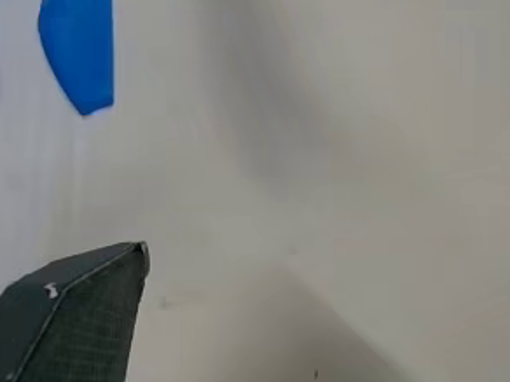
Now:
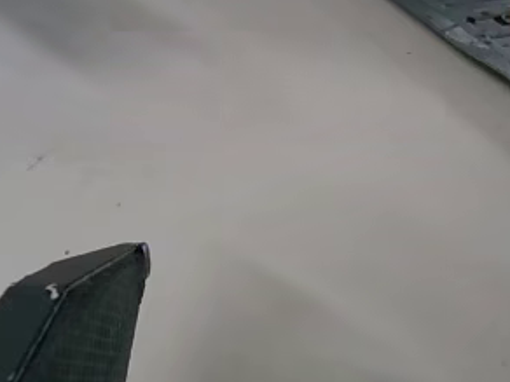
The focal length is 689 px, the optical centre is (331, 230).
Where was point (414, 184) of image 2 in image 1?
out of view
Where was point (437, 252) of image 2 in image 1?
out of view
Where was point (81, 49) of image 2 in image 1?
[339, 129]
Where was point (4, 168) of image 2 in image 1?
[259, 260]
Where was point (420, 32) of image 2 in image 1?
out of view
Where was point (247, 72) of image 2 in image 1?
out of view
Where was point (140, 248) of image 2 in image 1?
on the gripper
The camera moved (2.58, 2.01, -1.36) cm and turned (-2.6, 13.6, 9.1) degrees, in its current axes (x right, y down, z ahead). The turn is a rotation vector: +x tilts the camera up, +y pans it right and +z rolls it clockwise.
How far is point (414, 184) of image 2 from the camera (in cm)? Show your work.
In image 1: out of view, so can't triangulate
Depth by eye ≈ 17.1 cm
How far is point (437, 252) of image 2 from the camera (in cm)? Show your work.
In image 1: out of view, so can't triangulate
Depth by eye ≈ 15.3 cm
